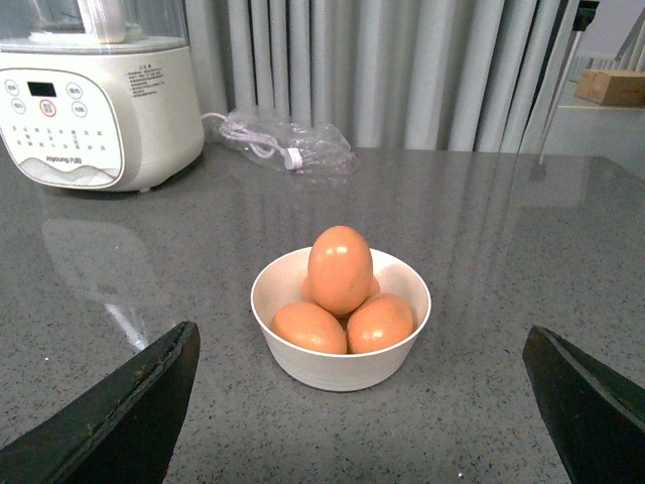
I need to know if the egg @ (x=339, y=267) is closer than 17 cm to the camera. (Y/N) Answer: N
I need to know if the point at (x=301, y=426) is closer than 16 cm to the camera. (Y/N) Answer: N
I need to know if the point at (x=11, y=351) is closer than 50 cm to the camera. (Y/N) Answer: Y
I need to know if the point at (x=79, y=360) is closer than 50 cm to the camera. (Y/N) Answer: Y
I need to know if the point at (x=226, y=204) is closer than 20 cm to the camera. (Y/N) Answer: N
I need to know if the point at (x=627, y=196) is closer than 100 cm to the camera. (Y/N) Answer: Y
